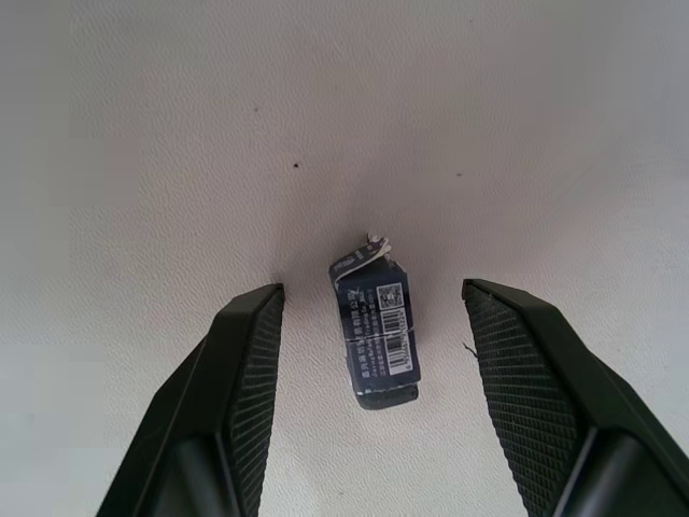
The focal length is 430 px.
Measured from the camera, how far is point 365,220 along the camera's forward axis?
0.104 m

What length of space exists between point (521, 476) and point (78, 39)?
121 millimetres

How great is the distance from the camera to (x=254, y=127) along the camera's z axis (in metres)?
0.096

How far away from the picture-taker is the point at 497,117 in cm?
10.5

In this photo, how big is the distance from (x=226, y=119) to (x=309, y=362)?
6.1 cm

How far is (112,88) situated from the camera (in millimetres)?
90

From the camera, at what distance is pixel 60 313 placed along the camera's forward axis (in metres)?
0.099

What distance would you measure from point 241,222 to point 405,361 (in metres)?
0.050

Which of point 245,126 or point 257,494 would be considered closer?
point 257,494

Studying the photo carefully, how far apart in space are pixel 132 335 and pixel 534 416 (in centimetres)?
8.7

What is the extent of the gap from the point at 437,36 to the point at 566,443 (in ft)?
0.289

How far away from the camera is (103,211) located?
0.095 metres

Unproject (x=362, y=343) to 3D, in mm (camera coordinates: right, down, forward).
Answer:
(6, 19, 97)

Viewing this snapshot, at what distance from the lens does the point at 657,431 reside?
6.0 cm

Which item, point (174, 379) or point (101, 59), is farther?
point (101, 59)

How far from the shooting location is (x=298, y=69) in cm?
9.5

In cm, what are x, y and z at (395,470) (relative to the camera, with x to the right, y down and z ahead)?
(1.6, 5.6, 11.3)

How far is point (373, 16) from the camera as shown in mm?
95

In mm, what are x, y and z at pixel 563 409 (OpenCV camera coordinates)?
(33, 22, 61)

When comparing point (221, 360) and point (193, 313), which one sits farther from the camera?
point (193, 313)

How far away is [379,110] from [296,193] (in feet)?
0.090
